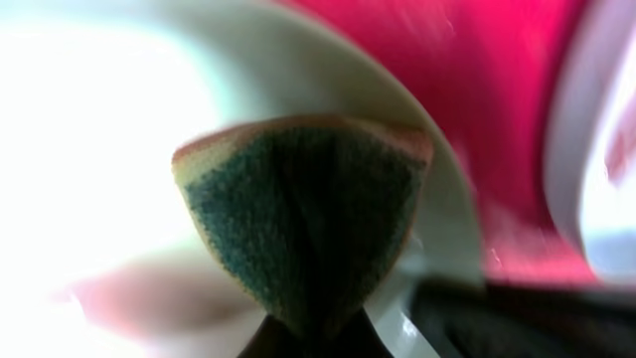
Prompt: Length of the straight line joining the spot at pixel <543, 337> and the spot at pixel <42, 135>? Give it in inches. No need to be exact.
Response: 5

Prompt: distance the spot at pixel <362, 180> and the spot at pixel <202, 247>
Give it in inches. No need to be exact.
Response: 2

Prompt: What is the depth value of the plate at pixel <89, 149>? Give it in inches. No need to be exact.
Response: 3

